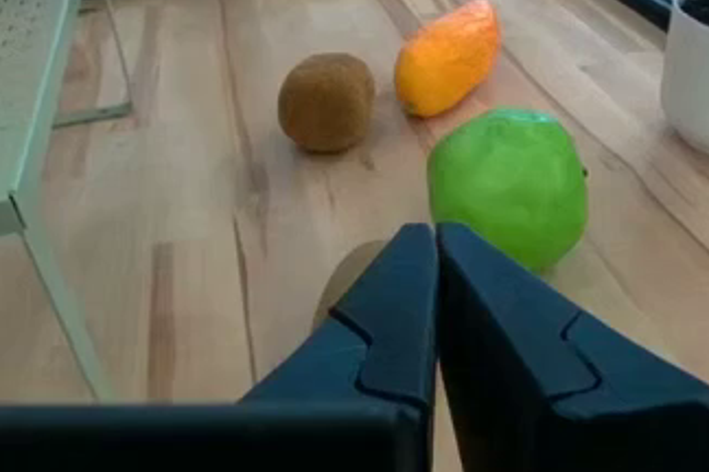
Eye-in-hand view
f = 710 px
Measured side to side, is the small orange fruit seen at (449,53) larger than 8.3 centimeters? Reply YES or NO. NO
What is the depth value of the green ball seen at (506,175) (centimetres)? 31.0 centimeters
